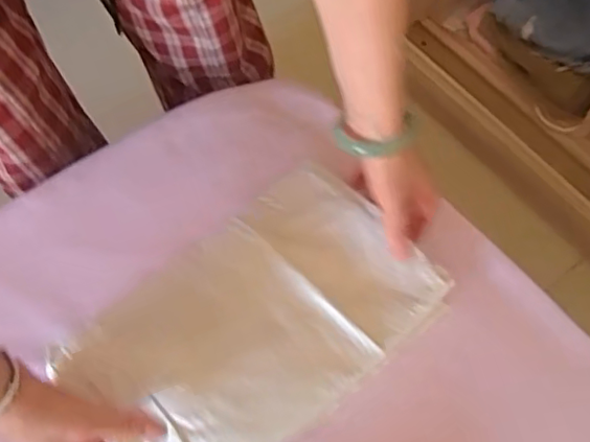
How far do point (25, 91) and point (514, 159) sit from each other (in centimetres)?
83.4

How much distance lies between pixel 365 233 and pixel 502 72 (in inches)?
26.74

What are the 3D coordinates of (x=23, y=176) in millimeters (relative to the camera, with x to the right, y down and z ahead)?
(-297, -48, 672)

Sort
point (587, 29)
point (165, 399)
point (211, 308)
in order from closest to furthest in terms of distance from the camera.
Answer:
1. point (165, 399)
2. point (211, 308)
3. point (587, 29)

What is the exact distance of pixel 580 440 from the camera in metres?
0.49

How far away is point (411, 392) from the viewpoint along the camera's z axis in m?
0.51

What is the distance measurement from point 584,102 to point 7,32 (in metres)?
0.88

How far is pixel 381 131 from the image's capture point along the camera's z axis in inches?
18.57

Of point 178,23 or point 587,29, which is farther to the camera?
point 587,29

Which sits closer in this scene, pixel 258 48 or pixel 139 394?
pixel 139 394

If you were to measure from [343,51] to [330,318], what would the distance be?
8.45 inches

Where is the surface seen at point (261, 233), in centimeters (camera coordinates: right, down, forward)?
(-3.1, 1.2, 55.9)

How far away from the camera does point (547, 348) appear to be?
0.53 m

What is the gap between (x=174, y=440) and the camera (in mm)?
456

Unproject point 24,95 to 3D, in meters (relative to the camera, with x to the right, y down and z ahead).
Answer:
(-0.261, -0.120, 0.599)

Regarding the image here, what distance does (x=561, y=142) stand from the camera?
106.3 centimetres

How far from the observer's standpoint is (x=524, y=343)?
53.3 centimetres

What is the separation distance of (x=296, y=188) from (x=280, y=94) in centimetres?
12.7

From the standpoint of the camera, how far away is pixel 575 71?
3.407 feet

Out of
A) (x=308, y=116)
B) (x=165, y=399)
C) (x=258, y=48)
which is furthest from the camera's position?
(x=258, y=48)

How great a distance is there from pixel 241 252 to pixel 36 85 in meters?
0.27

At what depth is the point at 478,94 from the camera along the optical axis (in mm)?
1125

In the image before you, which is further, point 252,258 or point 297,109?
point 297,109
